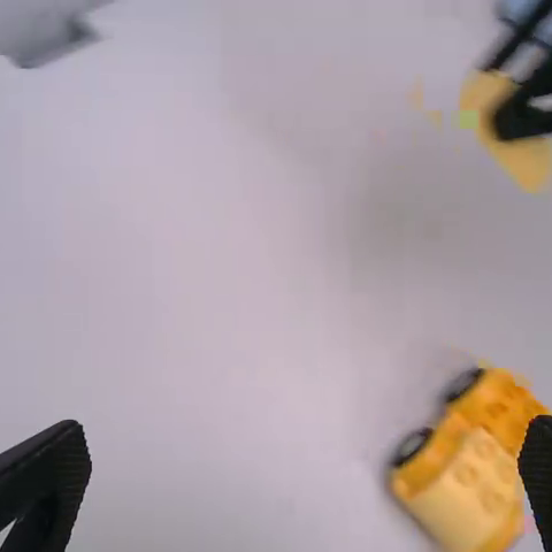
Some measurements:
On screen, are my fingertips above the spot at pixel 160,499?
yes
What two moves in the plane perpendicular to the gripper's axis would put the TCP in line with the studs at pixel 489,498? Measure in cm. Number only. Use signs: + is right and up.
[8.4, -10.6]
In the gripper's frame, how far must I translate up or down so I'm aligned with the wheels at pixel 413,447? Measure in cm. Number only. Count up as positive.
-10.6
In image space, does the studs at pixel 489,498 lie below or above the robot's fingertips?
below
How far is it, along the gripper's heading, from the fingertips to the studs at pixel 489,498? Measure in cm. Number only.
6.8
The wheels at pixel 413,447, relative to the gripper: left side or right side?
right
